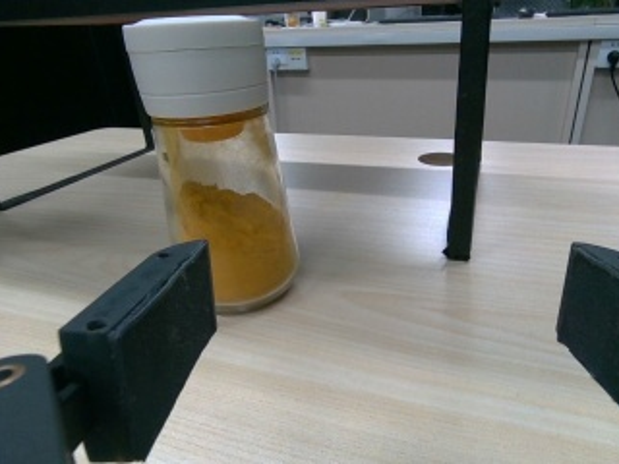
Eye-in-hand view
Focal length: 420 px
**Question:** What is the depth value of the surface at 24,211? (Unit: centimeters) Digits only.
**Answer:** 46

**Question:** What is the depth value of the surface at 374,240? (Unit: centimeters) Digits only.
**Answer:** 35

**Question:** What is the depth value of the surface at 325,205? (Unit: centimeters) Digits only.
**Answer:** 42

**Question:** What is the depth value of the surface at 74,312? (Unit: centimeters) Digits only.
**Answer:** 28

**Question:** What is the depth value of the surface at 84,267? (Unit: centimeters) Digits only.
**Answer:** 34

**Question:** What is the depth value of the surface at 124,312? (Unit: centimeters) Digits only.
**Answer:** 7

